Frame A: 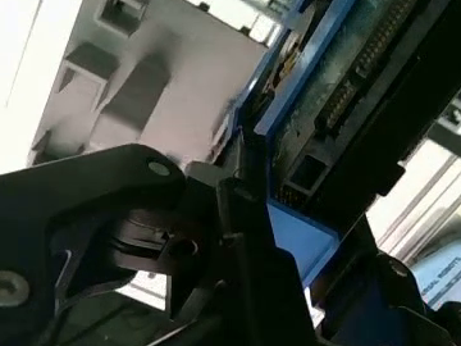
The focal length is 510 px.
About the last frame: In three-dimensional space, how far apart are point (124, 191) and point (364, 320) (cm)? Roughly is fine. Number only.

6

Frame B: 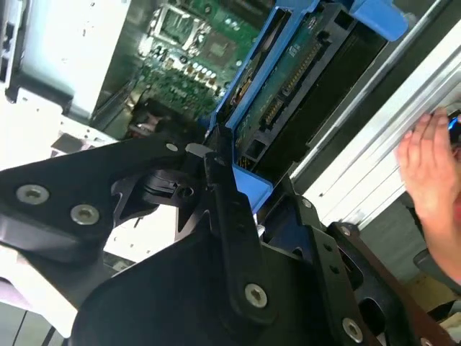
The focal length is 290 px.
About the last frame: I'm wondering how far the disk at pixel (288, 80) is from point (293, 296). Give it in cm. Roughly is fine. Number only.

8

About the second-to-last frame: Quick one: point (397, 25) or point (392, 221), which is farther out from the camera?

point (392, 221)

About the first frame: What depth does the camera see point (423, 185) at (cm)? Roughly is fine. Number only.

51

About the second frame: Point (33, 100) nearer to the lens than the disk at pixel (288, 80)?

No.

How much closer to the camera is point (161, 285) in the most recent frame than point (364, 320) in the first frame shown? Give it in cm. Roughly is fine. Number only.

5

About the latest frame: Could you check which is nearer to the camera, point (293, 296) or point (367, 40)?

point (293, 296)

